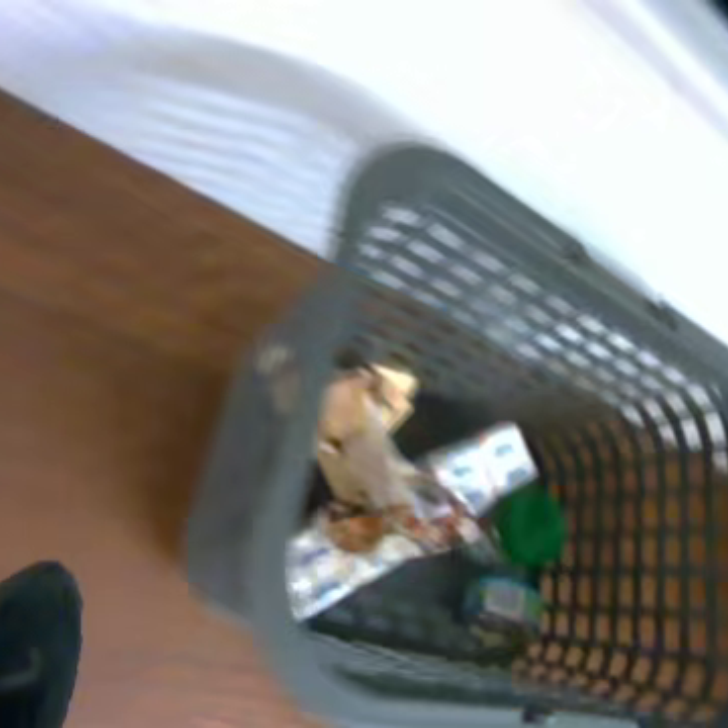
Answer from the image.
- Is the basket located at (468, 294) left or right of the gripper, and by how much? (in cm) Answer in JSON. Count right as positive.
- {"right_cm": 1.4}
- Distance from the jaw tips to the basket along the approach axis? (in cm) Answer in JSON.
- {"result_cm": 39.4}
